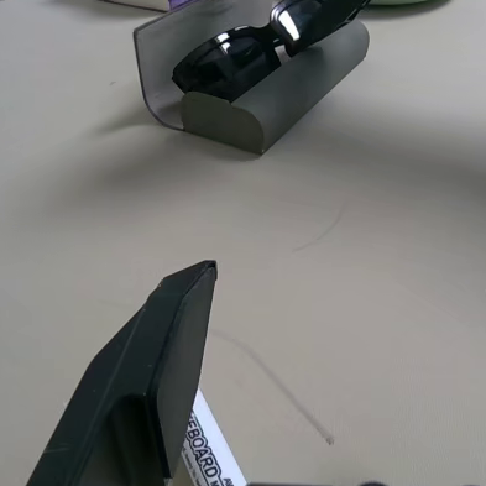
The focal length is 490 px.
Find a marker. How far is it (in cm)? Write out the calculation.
Position in the image: (217, 476)
Edge pixels: (191, 481), (236, 463)
Apparent size = sqrt((236 - 191)^2 + (481 - 463)^2) = 48 px
Physical size: about 1.4 cm
Depth = focal length * physical size / apparent size = 490 * 1.4 / 48 = 14.3 cm
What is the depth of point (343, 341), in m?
0.18
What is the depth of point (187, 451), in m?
0.15
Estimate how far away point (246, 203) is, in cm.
24.3
